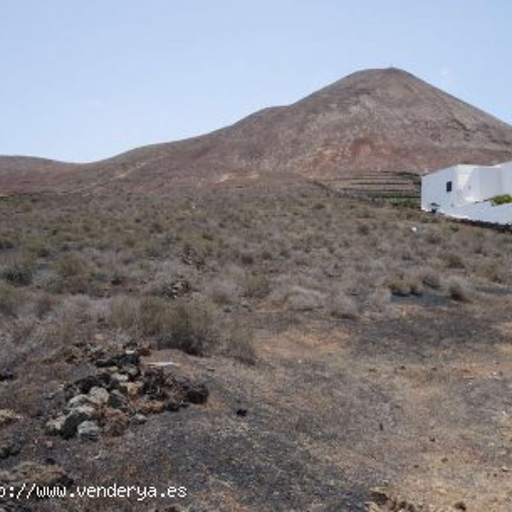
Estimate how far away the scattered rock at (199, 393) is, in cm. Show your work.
Edges: (185, 394), (210, 394)
Actual size ≈ 30.4 cm
Apparent size = 210 - 185 = 25 px
Focal length ≈ 740 px
Distance = focal length · actual size / apparent size = 740 · 30.4 / 25 = 899.8 cm
